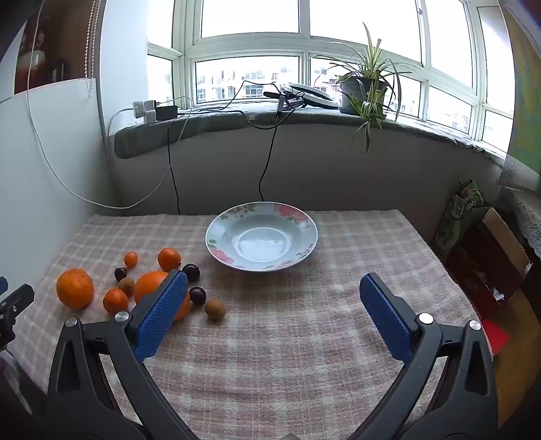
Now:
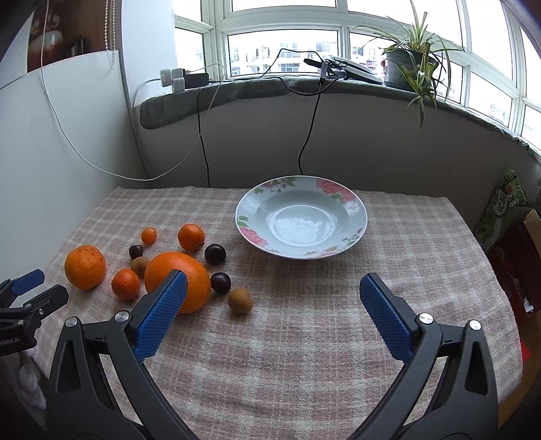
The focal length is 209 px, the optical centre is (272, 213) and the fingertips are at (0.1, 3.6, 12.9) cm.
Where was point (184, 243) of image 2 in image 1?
[164, 264]
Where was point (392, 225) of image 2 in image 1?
[342, 239]
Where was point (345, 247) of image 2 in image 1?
[298, 260]
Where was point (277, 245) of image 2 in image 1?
[241, 262]
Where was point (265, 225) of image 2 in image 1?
[231, 246]
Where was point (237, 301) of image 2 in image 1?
[212, 309]
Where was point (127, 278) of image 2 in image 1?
[118, 296]
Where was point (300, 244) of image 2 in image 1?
[261, 260]
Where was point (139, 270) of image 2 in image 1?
[126, 290]
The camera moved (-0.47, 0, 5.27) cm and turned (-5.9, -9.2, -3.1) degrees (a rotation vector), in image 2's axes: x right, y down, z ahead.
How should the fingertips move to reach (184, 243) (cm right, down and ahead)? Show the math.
Match in image 1: (164, 264)
Lens distortion: too large to triangulate
Depth: about 25.7 cm
Right of the camera: about -11.5 cm
Down from the camera: about 3.9 cm
From the fingertips = (right, down, depth) - fingertips = (-11.5, 3.9, 25.7) - (0.1, 3.6, 12.9) = (-11.6, 0.3, 12.8) cm
Would the fingertips close on that exact spot? no
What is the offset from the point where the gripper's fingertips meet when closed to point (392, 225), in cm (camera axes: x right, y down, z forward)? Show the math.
Match in image 1: (342, 239)
Lens distortion: too large to triangulate
Depth: about 28.7 cm
Right of the camera: about 18.7 cm
Down from the camera: about 1.9 cm
From the fingertips = (right, down, depth) - fingertips = (18.7, 1.9, 28.7) - (0.1, 3.6, 12.9) = (18.6, -1.7, 15.8) cm
Would the fingertips close on that exact spot? no
